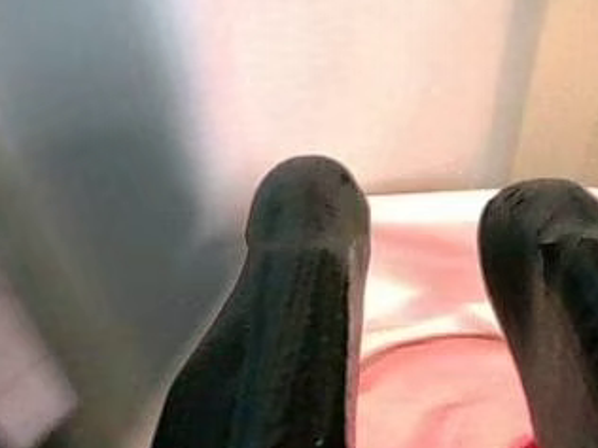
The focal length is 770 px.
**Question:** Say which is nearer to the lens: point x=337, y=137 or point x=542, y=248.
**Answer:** Of the two, point x=337, y=137 and point x=542, y=248, the one nearest the camera is point x=542, y=248.

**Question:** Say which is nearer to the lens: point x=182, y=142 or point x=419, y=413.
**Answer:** Of the two, point x=182, y=142 and point x=419, y=413, the one nearest the camera is point x=182, y=142.

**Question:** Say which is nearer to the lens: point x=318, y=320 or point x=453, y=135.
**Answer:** Of the two, point x=318, y=320 and point x=453, y=135, the one nearest the camera is point x=318, y=320.

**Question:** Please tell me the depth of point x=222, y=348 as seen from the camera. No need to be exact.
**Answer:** The depth at point x=222, y=348 is 7 centimeters.

